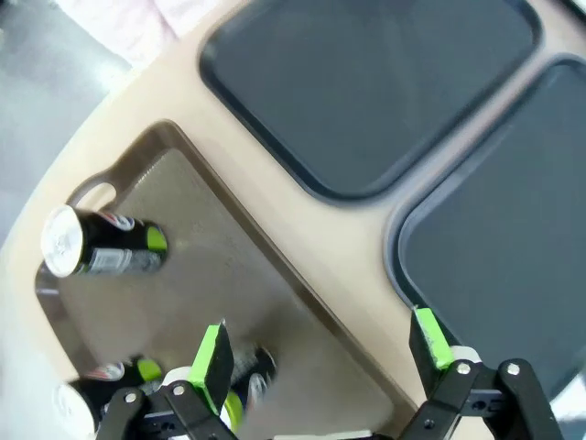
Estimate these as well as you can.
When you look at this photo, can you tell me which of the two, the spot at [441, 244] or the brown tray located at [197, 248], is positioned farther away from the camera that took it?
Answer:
Out of the spot at [441, 244] and the brown tray located at [197, 248], the one further from the camera is the brown tray located at [197, 248].
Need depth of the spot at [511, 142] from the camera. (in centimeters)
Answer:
In camera coordinates, the spot at [511, 142] has a depth of 25.9 centimeters.
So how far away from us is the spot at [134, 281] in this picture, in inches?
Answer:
Seen from the camera, the spot at [134, 281] lies at a depth of 12.6 inches.
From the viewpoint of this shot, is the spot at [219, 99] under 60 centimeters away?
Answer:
yes
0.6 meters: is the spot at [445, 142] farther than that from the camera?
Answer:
no
